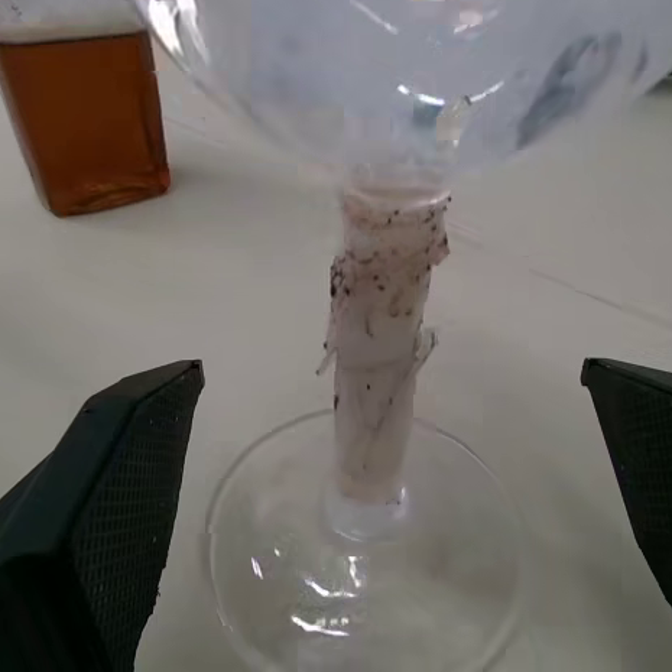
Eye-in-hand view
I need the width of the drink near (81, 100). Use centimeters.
5.7 cm
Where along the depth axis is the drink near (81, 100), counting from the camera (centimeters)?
Depth: 22.7 cm.
